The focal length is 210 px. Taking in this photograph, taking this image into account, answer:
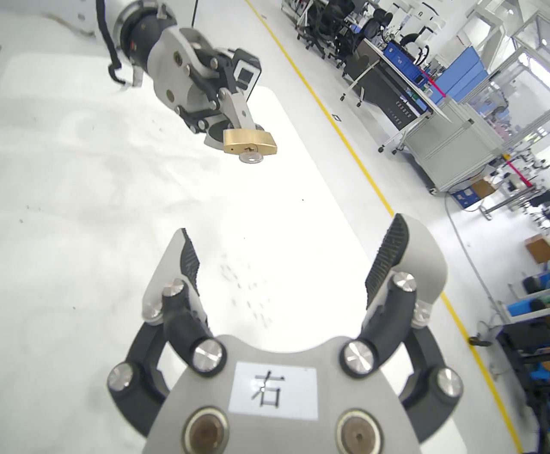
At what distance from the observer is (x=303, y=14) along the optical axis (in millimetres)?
3862

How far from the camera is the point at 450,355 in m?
1.338

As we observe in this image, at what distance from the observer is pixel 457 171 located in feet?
7.876

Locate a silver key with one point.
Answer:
(252, 157)

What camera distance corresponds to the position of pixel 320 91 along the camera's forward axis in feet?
9.214

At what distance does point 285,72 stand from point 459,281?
10.284 ft

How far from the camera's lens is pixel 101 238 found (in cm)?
25.5

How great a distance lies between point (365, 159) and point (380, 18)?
2883mm

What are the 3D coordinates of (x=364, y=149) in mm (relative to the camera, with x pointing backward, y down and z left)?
(-2427, -798, -1040)

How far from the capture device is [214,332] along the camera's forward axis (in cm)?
25.4

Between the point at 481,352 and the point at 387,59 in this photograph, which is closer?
the point at 481,352

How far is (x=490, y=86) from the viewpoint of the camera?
2076mm

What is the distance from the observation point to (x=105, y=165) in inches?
11.98

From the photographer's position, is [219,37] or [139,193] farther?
[219,37]

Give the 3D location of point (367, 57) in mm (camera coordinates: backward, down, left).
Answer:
(-3197, -2577, -1460)

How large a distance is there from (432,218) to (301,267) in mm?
2579

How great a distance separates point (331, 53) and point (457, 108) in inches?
118.59

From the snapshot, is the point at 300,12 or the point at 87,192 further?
the point at 300,12
